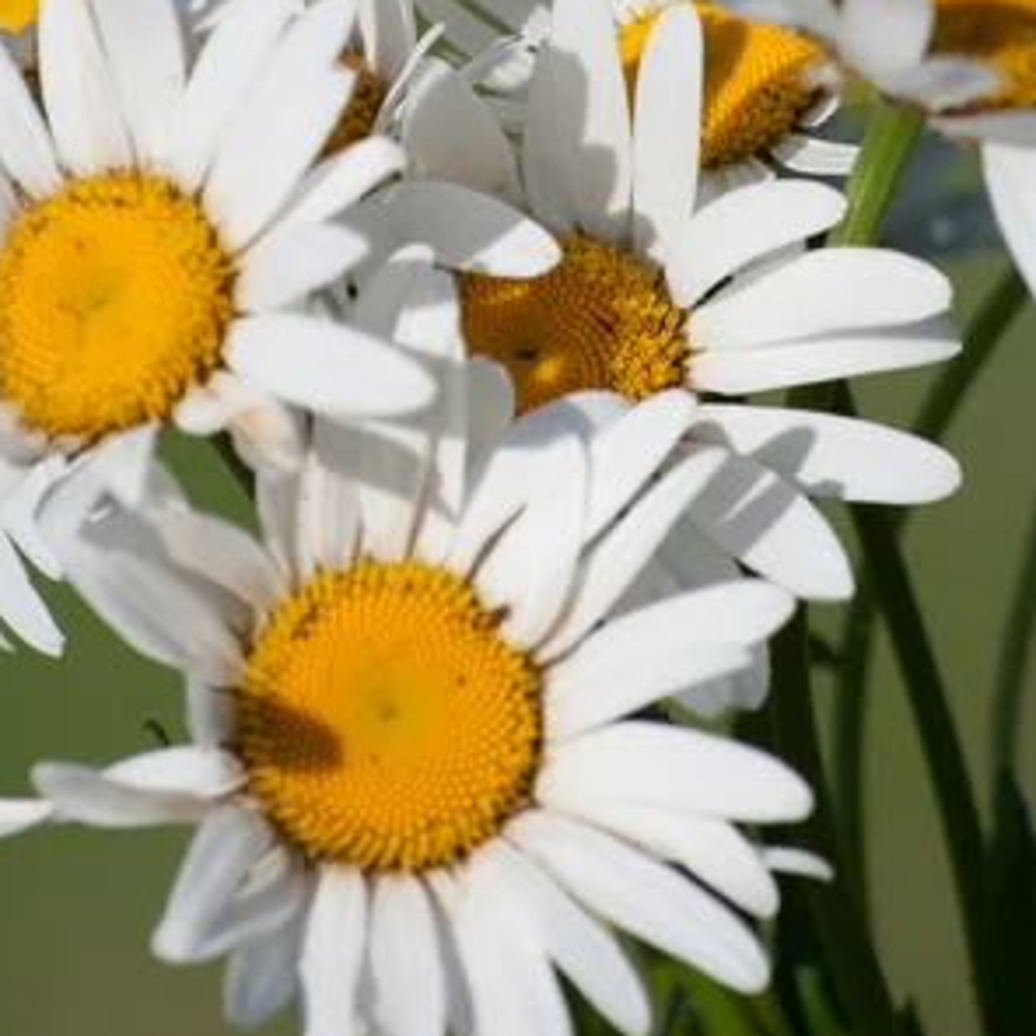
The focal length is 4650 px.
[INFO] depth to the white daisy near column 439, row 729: 25.6 centimetres
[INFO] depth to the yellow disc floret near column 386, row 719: 25.7 centimetres
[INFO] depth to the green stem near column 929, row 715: 28.1 centimetres
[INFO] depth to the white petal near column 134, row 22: 25.7 centimetres
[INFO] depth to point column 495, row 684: 25.7 centimetres
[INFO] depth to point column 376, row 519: 25.4 centimetres
